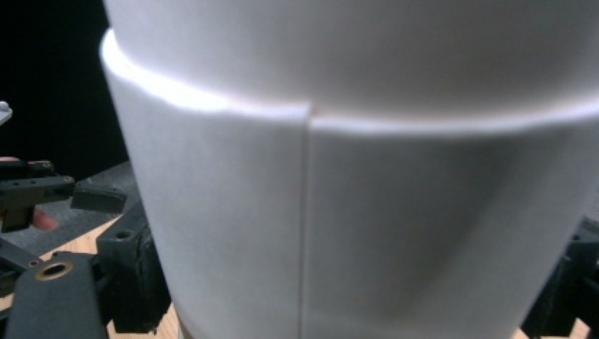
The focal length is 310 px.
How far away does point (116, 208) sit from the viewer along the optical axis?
28.2 centimetres

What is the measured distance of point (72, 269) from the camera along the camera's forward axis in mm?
64

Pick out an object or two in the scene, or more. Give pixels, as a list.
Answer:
- white paper cup wall (339,212)

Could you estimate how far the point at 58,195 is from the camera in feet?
0.835

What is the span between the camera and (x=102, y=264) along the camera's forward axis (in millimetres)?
70

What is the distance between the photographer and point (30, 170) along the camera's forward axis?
244mm

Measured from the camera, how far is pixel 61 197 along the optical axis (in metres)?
0.258

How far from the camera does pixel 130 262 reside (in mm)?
69
